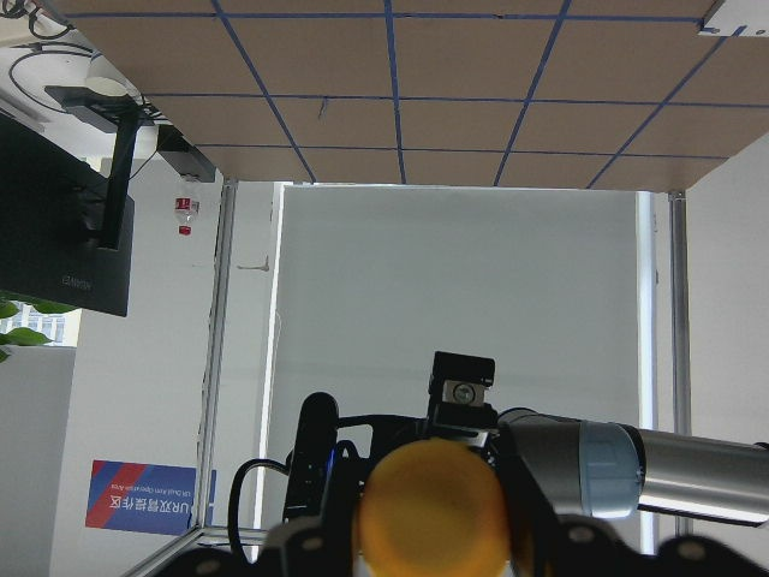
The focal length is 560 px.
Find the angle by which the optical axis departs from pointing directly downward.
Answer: 82°
